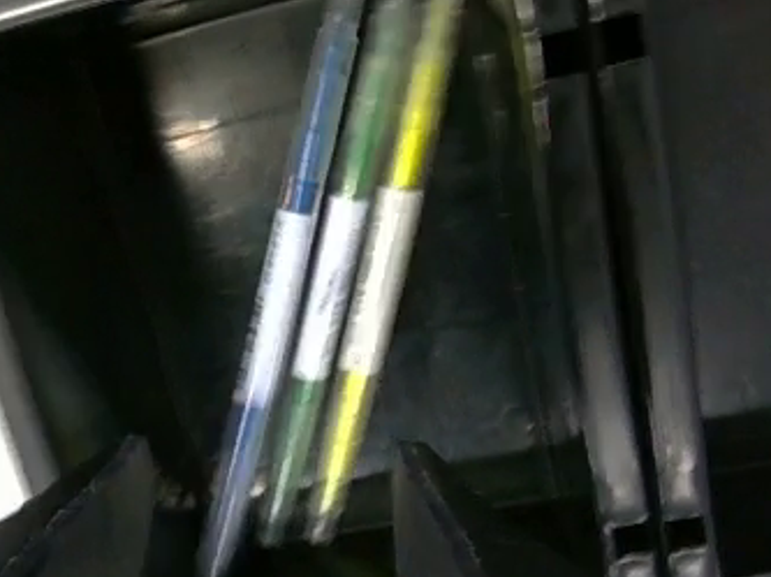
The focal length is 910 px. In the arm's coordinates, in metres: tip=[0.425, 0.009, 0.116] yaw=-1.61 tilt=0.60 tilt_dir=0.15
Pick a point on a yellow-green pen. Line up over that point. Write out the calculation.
Yellow-green pen: at (399, 202)
Going straight down, the gripper lands at: (327, 325)
Offset right in the picture ~ 0.018 m
Offset up in the picture ~ 0.032 m
Picture right, in the arm's axes = (cos(yaw), sin(yaw)) = (cos(-1.61), sin(-1.61)) = (-0.039, -0.999)
Picture up, in the arm's axes = (-sin(yaw), cos(yaw)) = (0.999, -0.039)
Move = offset right * picture right + offset up * picture up = 0.018 * (-0.039, -0.999) + 0.032 * (0.999, -0.039) = (0.031, -0.019) m
Goal = tip + move = (0.425, 0.009) + (0.031, -0.019) = (0.456, -0.010) m
Distance to move = sqrt(0.031**2 + (-0.019)**2) = 0.036 m
Lined up to begin with (within 0.02 m)? 0.036 >= 0.02, so no
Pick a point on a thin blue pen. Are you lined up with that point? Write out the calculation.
Thin blue pen: at (285, 269)
Going straight down, the gripper lands at: (327, 325)
Offset right in the picture ~ -0.011 m
Offset up in the picture ~ 0.015 m
Picture right, in the arm's axes = (cos(yaw), sin(yaw)) = (cos(-1.61), sin(-1.61)) = (-0.039, -0.999)
Picture up, in the arm's axes = (-sin(yaw), cos(yaw)) = (0.999, -0.039)
Move = offset right * picture right + offset up * picture up = -0.011 * (-0.039, -0.999) + 0.015 * (0.999, -0.039) = (0.015, 0.010) m
Goal = tip + move = (0.425, 0.009) + (0.015, 0.010) = (0.440, 0.019) m
Distance to move = sqrt(0.015**2 + 0.010**2) = 0.018 m
Lined up (within 0.02 m)? 0.018 < 0.02, so yes
